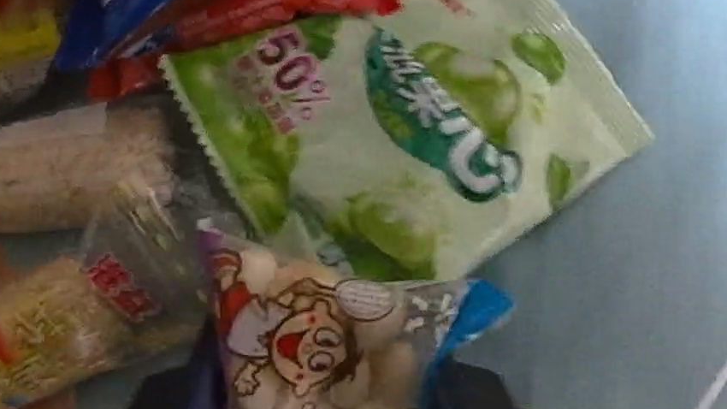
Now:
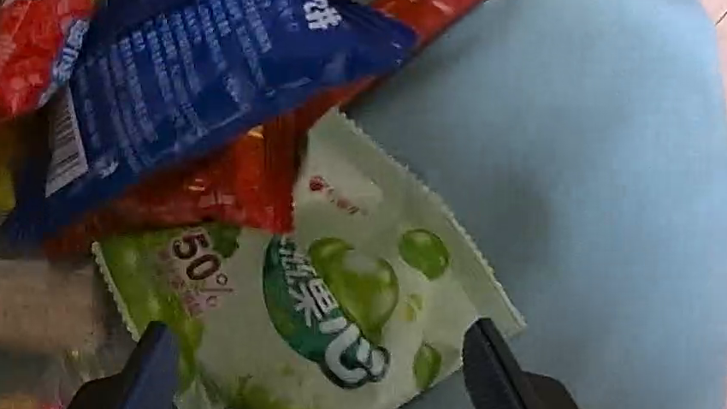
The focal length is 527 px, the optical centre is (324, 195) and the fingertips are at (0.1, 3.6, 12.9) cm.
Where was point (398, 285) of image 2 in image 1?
[518, 84]
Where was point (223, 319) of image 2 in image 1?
[321, 133]
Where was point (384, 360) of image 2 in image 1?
[516, 166]
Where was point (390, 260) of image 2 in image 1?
[505, 60]
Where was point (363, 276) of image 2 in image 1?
[477, 78]
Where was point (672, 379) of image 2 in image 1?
out of view
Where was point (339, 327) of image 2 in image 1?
[461, 128]
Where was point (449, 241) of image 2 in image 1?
[563, 44]
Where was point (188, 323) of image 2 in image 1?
[279, 141]
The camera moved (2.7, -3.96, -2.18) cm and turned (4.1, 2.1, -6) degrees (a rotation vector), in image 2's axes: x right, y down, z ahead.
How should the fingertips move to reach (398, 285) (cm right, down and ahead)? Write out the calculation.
Same point in image 1: (518, 84)
Lens distortion: small
Without the rotation = (518, 84) rotated by (-4.1, -2.1, 6) degrees = (503, 143)
Parallax in y = 143 − 285 = -142 px
Pixels from centre = 143 − 195 = -52 px
Depth = (focal length × move down − pixels from centre × move ahead) / parallax = (527 × (-3.96) − (-52) × (-2.18)) / (-142) = (-2086.92 − 113.36) / (-142) = -2200.28 / (-142) = 15.5 cm
Right of the camera = (x − centre x) × depth / focal length = (398 − 324) × 15.5 / 527 = 2.2 cm
Down from the camera = (y − centre y) × depth / focal length = (285 − 195) × 15.5 / 527 = 2.6 cm
Offset = (right, down, depth) − fingertips = (2.2, 2.6, 15.5) − (0.1, 3.6, 12.9) = (2.1, -1.0, 2.6) cm
Between the fingers? no
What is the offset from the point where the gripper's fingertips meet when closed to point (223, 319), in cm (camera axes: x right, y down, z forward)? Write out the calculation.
Same point in image 1: (321, 133)
Lens distortion: small
Without the rotation = (321, 133) rotated by (-4.1, -2.1, 6) degrees = (306, 170)
Parallax in y = 170 − 319 = -149 px
Pixels from centre = 170 − 195 = -25 px
Depth = (focal length × move down − pixels from centre × move ahead) / parallax = (527 × (-3.96) − (-25) × (-2.18)) / (-149) = (-2086.92 − 54.5) / (-149) = -2141.42 / (-149) = 14.4 cm
Right of the camera = (x − centre x) × depth / focal length = (223 − 324) × 14.4 / 527 = -2.8 cm
Down from the camera = (y − centre y) × depth / focal length = (319 − 195) × 14.4 / 527 = 3.4 cm
Offset = (right, down, depth) − fingertips = (-2.8, 3.4, 14.4) − (0.1, 3.6, 12.9) = (-2.9, -0.2, 1.5) cm
Between the fingers? maybe
